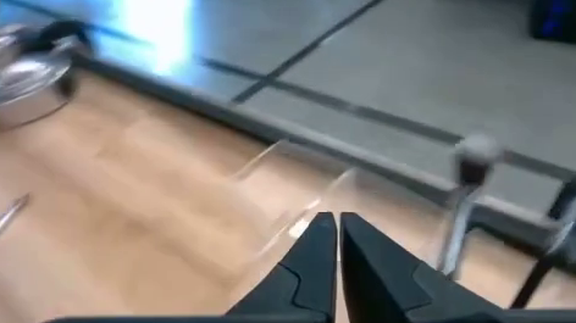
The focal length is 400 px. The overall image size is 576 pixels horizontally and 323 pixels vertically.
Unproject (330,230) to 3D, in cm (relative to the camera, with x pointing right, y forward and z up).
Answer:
(1.0, 9.0, -1.6)

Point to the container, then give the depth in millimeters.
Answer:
(283, 181), 359 millimeters

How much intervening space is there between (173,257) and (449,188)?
0.222 m

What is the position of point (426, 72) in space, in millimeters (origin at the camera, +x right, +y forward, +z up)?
(710, 1992, 455)

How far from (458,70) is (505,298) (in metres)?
1.953

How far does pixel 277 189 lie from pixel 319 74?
5.930 feet

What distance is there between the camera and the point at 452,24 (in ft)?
7.670

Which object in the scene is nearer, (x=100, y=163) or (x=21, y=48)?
(x=100, y=163)

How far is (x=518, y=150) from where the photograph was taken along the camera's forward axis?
1.516 meters

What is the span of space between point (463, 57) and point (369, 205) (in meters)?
2.014

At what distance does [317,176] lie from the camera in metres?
0.358

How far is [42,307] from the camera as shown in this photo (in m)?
0.292

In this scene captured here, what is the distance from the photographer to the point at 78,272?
311mm

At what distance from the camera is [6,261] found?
328 millimetres

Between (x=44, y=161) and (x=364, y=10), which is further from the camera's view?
(x=364, y=10)

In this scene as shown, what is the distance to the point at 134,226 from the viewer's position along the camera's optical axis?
0.340 meters

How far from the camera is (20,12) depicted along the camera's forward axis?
3.279 metres

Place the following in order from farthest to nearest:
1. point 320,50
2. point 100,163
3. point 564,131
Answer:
1. point 320,50
2. point 564,131
3. point 100,163
